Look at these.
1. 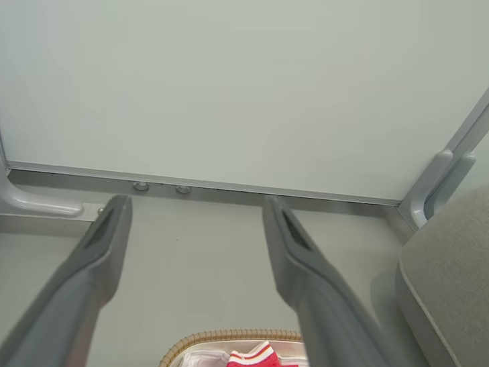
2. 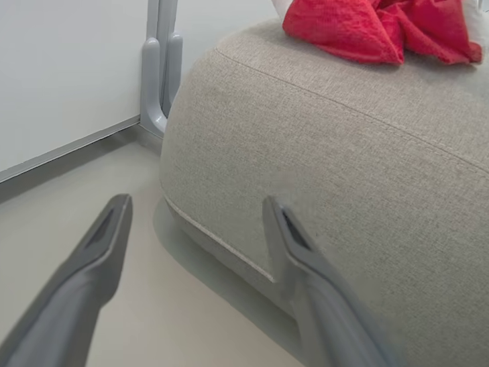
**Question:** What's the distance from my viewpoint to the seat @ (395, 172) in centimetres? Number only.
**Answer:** 29.3

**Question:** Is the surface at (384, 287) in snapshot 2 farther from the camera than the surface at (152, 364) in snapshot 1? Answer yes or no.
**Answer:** no

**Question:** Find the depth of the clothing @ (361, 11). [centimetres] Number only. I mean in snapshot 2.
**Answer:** 30.9

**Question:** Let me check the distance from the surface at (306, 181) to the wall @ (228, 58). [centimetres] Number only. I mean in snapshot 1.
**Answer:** 35.1

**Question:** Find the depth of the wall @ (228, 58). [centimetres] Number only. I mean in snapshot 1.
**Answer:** 56.7

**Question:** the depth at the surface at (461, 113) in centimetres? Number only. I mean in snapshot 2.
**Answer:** 30.7

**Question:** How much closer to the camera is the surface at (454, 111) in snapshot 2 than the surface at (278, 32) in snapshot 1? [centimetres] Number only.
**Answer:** 25.0

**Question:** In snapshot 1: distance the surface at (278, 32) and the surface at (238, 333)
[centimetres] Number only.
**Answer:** 46.7

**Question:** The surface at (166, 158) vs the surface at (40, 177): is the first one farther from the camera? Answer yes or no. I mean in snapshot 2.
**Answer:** no

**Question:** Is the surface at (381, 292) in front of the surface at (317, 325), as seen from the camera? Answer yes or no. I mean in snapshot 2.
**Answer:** no

